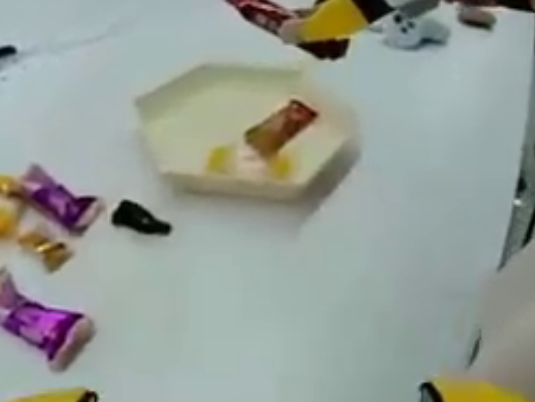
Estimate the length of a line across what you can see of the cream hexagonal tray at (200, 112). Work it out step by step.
Actual span ≈ 21.4 cm
Opposite edges: (141, 125), (358, 137)
Span in pixels = √((358 - 141)² + (137 - 125)²) = 217 px
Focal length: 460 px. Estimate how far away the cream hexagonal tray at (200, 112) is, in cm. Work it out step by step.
Depth = focal length · actual span / span in pixels = 460 · 21.4 / 217 = 45.4 cm
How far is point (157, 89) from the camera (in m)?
0.456
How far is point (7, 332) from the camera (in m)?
0.269
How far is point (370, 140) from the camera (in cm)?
45.9
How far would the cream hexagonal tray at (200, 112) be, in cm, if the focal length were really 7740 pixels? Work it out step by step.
Depth = focal length · actual span / span in pixels = 7740 · 21.4 / 217 = 763.3 cm
